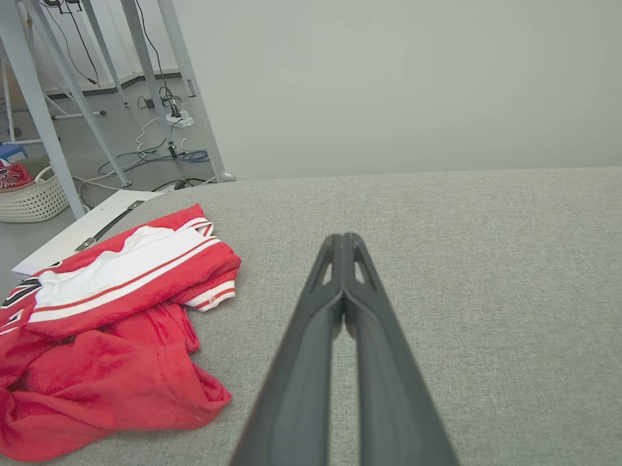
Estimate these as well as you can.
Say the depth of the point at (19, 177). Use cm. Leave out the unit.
115.3
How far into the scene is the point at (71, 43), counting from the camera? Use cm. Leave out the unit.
209.8
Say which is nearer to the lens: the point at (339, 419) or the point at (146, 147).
point at (339, 419)
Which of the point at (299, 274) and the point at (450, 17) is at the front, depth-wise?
point at (299, 274)
